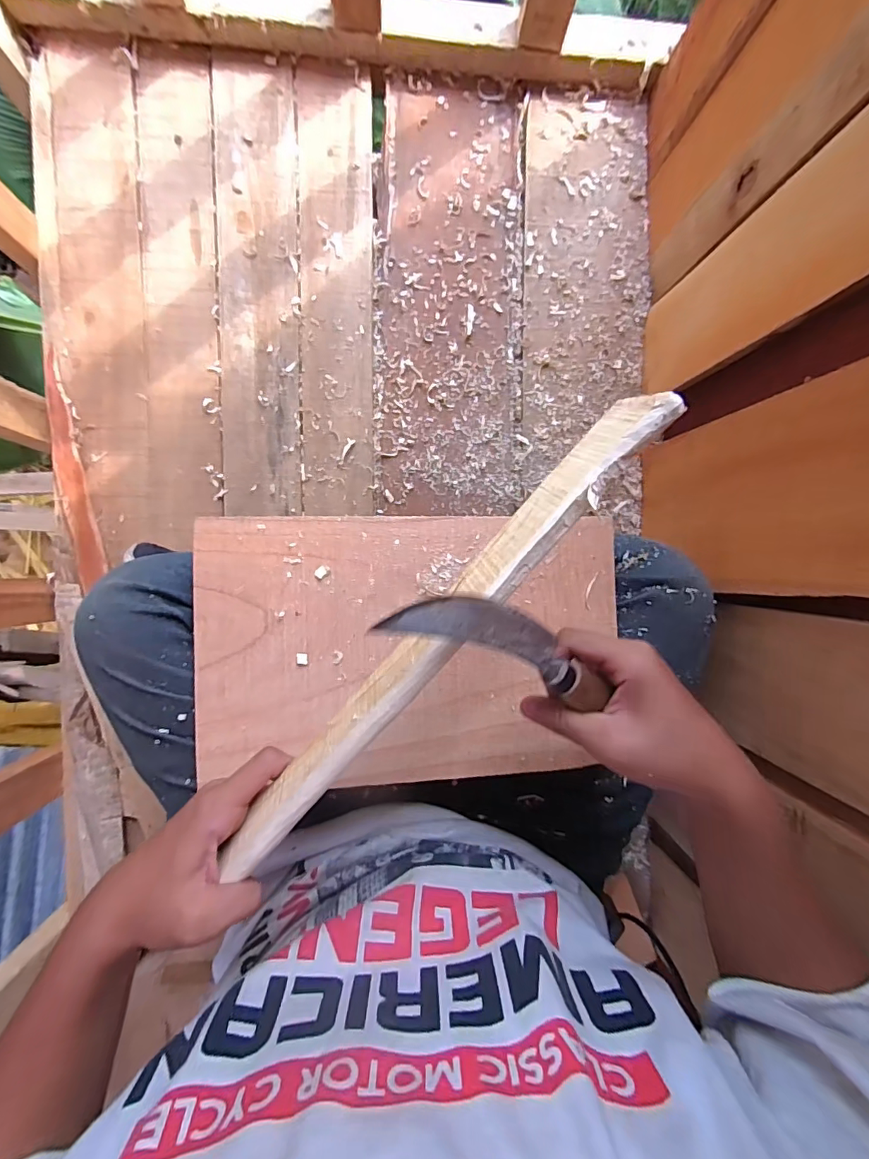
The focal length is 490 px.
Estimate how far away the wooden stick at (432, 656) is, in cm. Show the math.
Endpoints: (663, 392), (219, 866)
True span ≈ 35.1 cm
Apparent span = √((663 - 219)² + (866 - 392)²) = 649 px
Depth = focal length × true span / apparent span = 490 × 35.1 / 649 = 26.5 cm
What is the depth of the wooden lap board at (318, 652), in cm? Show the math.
Endpoints: (193, 631), (614, 631)
True span ≈ 32.5 cm
Apparent span = 614 - 193 = 421 px
Depth = focal length × true span / apparent span = 490 × 32.5 / 421 = 37.8 cm
